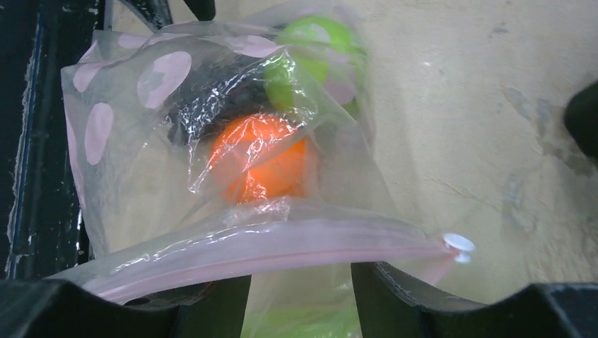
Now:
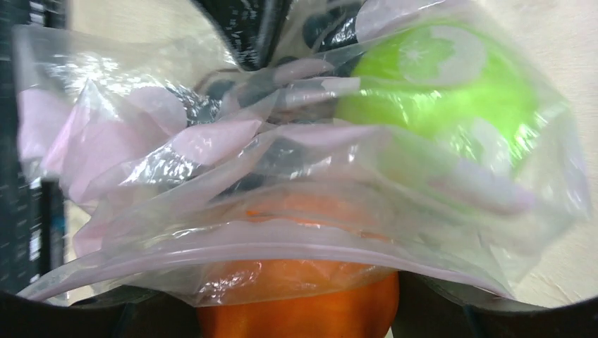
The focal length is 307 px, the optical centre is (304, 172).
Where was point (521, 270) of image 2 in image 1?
[419, 177]
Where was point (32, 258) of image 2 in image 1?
[75, 229]
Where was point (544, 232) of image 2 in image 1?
[426, 147]
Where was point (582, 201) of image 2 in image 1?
[445, 121]
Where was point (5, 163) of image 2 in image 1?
[64, 166]
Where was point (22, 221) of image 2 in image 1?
[71, 204]
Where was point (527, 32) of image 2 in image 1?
[377, 30]
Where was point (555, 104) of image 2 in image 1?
[406, 65]
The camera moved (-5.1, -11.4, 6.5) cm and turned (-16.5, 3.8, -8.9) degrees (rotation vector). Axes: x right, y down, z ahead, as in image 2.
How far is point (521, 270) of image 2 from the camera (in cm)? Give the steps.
Same point in image 1: (419, 177)
Lens distortion: small
With the camera's turn undone = (419, 177) rotated by (16.5, -3.8, 8.9) degrees = (404, 104)
Disparity in y = 104 - 270 = -166 px
Pixels from centre = 104 - 172 = -68 px
Depth = (focal length * move down - pixels from centre * move ahead) / disparity = (307 * (-11.4) - (-68) * 6.5) / (-166) = (-3499.8 - (-442)) / (-166) = -3057.8 / (-166) = 18.4 cm
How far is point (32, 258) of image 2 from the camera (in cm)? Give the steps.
Same point in image 1: (75, 229)
Lens distortion: small
With the camera's turn undone = (75, 229) rotated by (16.5, -3.8, 8.9) degrees = (41, 101)
Disparity in y = 101 - 258 = -157 px
Pixels from centre = 101 - 172 = -71 px
Depth = (focal length * move down - pixels from centre * move ahead) / disparity = (307 * (-11.4) - (-71) * 6.5) / (-157) = (-3499.8 - (-461.5)) / (-157) = -3038.3 / (-157) = 19.4 cm
